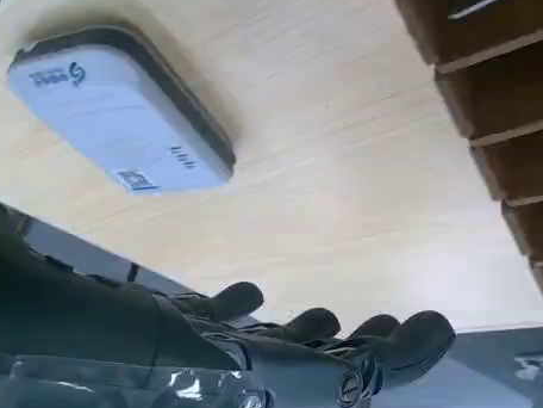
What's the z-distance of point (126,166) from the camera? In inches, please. 14.8 in
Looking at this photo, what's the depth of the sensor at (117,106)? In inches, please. 12.5 in
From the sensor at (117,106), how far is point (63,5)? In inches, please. 2.4 in
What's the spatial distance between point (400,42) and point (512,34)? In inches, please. 5.3 in
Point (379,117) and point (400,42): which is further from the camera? point (379,117)
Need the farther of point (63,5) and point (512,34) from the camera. point (63,5)
